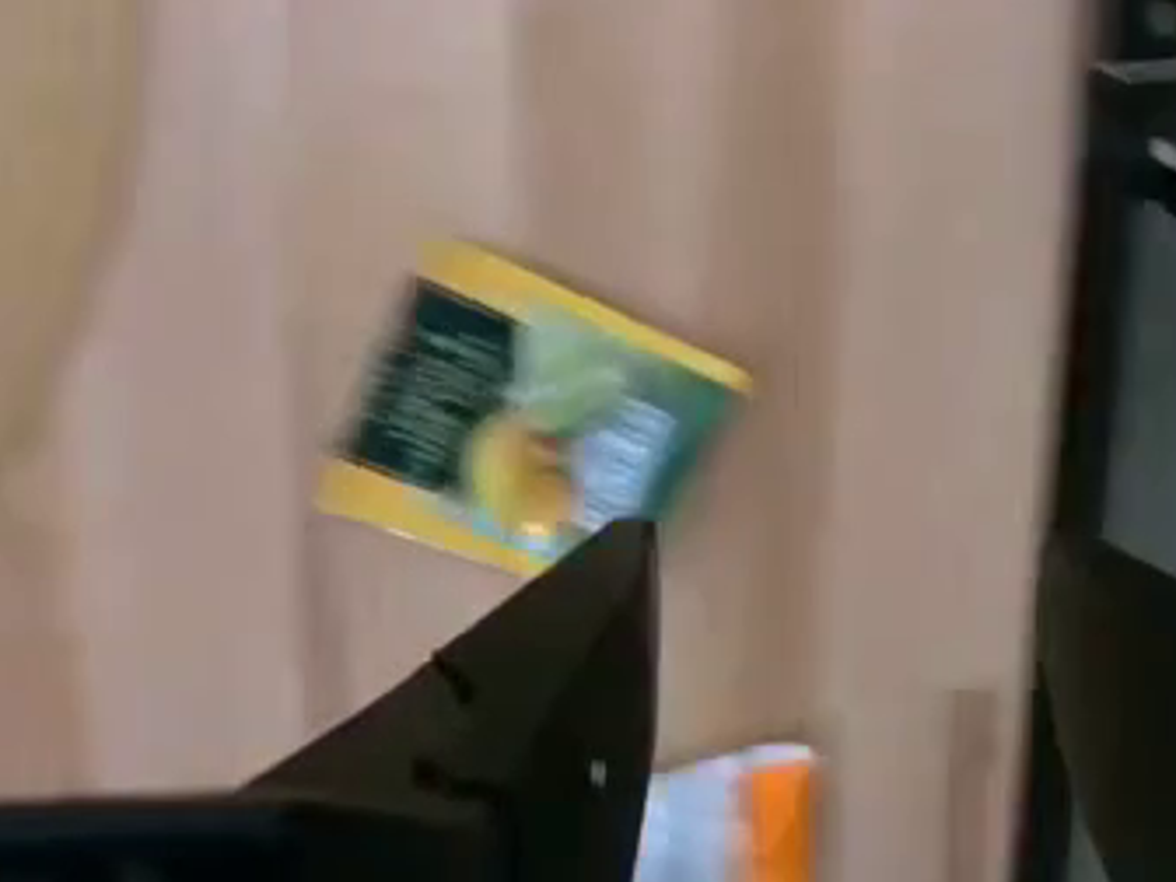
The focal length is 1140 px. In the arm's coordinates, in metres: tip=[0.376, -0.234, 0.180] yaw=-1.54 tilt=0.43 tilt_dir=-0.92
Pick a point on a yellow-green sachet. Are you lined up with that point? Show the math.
Yellow-green sachet: at (530, 411)
Going straight down, the gripper lands at: (561, 396)
Error right in the picture ≈ -0.007 m
Error up in the picture ≈ -0.003 m
Picture right, in the arm's axes = (cos(yaw), sin(yaw)) = (cos(-1.54), sin(-1.54)) = (0.031, -1.000)
Picture up, in the arm's axes = (-sin(yaw), cos(yaw)) = (1.000, 0.031)
Move = error right × picture right + error up × picture up = -0.007 × (0.031, -1.000) + (-0.003) × (1.000, 0.031) = (-0.003, 0.007) m
New position = tip + move = (0.376, -0.234) + (-0.003, 0.007) = (0.373, -0.227) m
Length of the move = √((-0.003)² + 0.007²) = 0.008 m
Lined up (within 0.02 m)? 0.008 < 0.02, so yes
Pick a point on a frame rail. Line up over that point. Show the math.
Frame rail: at (1086, 264)
Going straight down, the gripper lands at: (561, 396)
Error right in the picture ≈ 0.137 m
Error up in the picture ≈ 0.030 m
Picture right, in the arm's axes = (cos(yaw), sin(yaw)) = (cos(-1.54), sin(-1.54)) = (0.031, -1.000)
Picture up, in the arm's axes = (-sin(yaw), cos(yaw)) = (1.000, 0.031)
Move = error right × picture right + error up × picture up = 0.137 × (0.031, -1.000) + 0.030 × (1.000, 0.031) = (0.034, -0.136) m
New position = tip + move = (0.376, -0.234) + (0.034, -0.136) = (0.410, -0.370) m
Length of the move = √(0.034² + (-0.136)²) = 0.140 m
Lined up already (within 0.02 m)? 0.140 ≥ 0.02, so no
